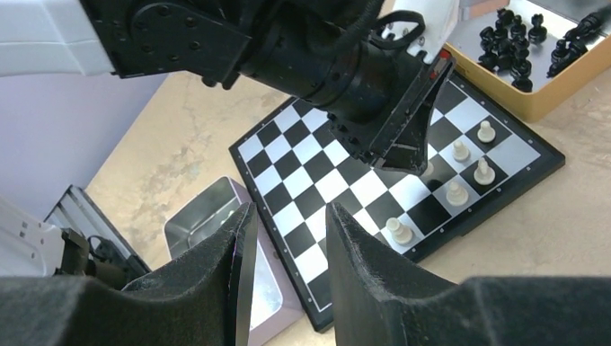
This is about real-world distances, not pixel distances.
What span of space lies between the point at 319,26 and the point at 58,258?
413 millimetres

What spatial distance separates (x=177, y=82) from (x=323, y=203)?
43.1 cm

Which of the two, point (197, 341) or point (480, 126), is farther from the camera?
point (480, 126)

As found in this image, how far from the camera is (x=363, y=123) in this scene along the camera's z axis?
0.289m

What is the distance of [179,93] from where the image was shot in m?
0.701

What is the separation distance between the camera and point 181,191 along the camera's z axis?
1.924 ft

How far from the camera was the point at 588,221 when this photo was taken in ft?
1.091

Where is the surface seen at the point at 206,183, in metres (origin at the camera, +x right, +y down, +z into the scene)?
(-0.146, 0.016, 0.568)

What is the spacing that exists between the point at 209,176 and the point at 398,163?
32.5 cm

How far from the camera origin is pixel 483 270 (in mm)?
353

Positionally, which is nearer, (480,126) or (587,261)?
(587,261)

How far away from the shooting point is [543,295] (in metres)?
0.033

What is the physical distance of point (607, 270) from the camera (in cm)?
31.3

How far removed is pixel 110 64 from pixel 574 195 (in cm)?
37.5

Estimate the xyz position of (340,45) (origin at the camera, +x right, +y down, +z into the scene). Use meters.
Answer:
(0.020, -0.073, 0.223)

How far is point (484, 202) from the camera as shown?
0.361m

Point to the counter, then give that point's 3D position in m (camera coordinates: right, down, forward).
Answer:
(608, 218), at (0.251, 0.038, 0.327)

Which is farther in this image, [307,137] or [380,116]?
[307,137]
